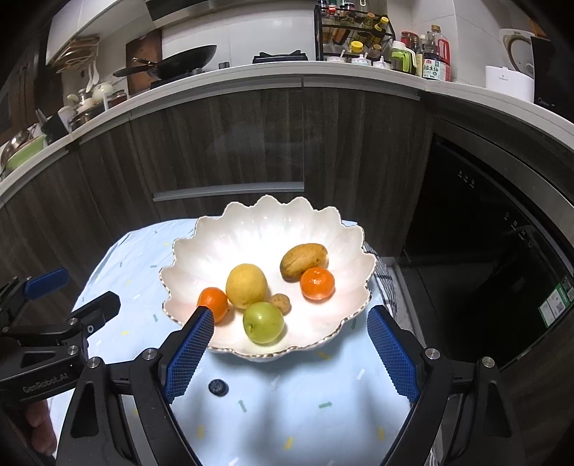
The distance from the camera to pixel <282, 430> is 0.173 m.
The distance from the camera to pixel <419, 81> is 0.418 m.
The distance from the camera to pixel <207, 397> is 0.201 m.
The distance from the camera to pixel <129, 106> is 0.466 m.
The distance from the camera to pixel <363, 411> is 0.180 m.
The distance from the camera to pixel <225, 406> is 0.194 m.
